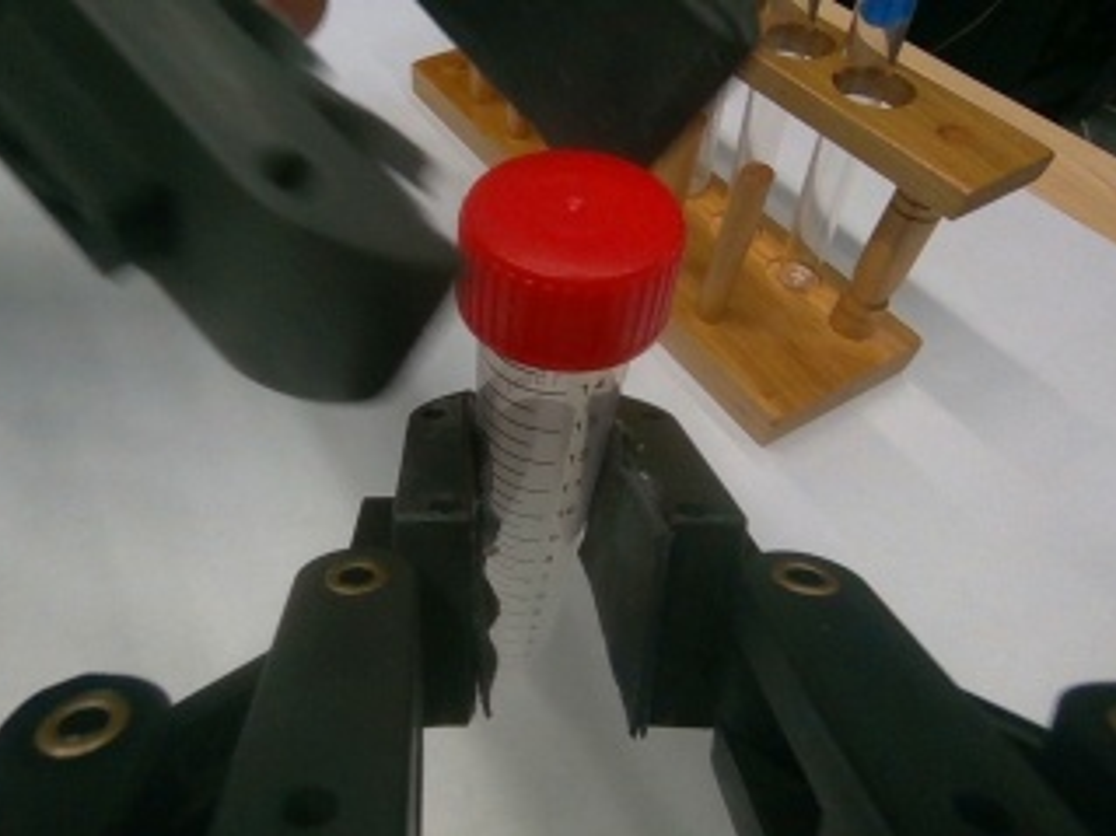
> i need the depth for the cap
[centimetres] No need to be exact. Digits only.
6
